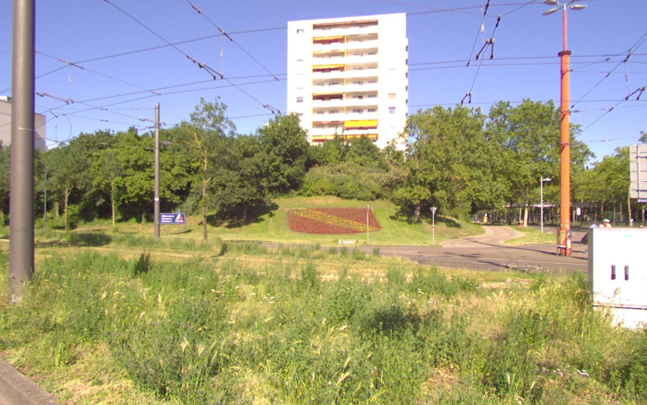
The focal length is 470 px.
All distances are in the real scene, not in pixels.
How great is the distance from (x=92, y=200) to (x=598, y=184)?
7615 cm

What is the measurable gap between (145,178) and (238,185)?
15.0 m

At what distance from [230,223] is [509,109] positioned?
162ft

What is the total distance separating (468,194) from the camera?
46.0 m

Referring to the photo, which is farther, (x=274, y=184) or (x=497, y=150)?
(x=497, y=150)

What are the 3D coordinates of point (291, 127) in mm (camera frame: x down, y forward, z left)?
(-8072, 52135, 3553)

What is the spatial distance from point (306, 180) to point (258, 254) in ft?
115

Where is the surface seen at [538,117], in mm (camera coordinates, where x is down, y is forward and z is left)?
(-12157, 70541, -31870)

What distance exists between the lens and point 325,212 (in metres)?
50.0

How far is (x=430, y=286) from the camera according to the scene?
9.14 m

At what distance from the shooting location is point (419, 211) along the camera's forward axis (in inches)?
1901

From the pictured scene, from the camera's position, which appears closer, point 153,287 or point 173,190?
point 153,287

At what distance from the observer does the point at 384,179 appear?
54067mm

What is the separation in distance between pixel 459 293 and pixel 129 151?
52.3 meters

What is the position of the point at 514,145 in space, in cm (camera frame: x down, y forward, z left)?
(-923, 7932, -3196)

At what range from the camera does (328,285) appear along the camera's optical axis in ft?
30.0

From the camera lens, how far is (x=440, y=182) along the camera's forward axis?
4706 centimetres

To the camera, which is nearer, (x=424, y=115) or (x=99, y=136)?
(x=424, y=115)

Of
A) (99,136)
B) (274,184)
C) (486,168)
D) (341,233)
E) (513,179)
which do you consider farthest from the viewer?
(513,179)

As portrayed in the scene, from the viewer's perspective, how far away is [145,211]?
62.3 meters

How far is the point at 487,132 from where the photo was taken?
238ft

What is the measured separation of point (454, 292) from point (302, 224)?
124 ft

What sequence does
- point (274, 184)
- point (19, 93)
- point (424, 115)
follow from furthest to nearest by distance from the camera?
point (274, 184) > point (424, 115) > point (19, 93)
